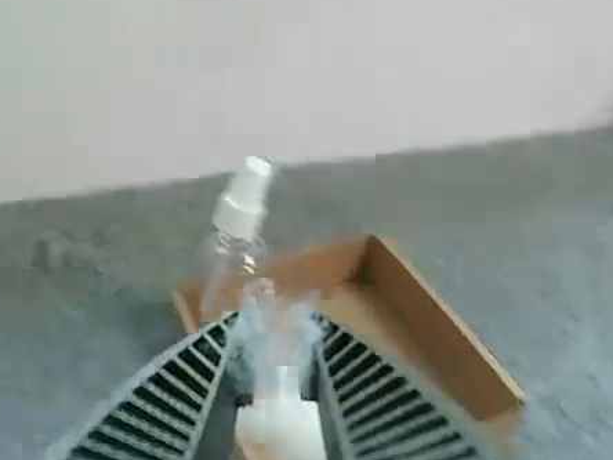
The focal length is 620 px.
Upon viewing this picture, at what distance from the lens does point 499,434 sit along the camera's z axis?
35.5cm

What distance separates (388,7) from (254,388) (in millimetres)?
448

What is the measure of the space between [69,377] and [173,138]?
0.22 m

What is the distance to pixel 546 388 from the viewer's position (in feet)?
1.29

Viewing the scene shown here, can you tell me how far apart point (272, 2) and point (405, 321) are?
257 mm

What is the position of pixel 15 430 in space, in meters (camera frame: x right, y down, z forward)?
(-0.162, 0.111, 0.345)

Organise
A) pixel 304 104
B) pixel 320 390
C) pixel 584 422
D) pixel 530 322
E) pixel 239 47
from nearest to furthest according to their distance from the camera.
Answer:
pixel 320 390 → pixel 584 422 → pixel 530 322 → pixel 239 47 → pixel 304 104

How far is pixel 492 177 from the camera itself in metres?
0.57

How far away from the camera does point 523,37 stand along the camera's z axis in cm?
56.9

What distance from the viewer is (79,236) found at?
18.53 inches

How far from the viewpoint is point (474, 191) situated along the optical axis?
0.55 m

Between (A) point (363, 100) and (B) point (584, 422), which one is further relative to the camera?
(A) point (363, 100)

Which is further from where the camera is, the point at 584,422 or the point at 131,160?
the point at 131,160

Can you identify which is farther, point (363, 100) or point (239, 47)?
point (363, 100)

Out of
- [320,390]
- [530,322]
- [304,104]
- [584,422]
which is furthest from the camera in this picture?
[304,104]

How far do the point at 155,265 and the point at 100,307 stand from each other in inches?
2.03

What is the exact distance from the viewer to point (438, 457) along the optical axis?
88mm

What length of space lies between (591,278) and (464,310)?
0.360ft

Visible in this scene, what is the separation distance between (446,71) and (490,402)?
31.5 cm

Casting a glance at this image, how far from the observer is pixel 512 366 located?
1.326ft

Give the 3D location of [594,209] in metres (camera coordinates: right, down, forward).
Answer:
(0.245, -0.018, 0.541)

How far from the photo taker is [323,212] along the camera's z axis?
1.686ft

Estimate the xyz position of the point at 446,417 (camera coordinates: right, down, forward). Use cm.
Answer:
(2.1, 2.8, 9.5)
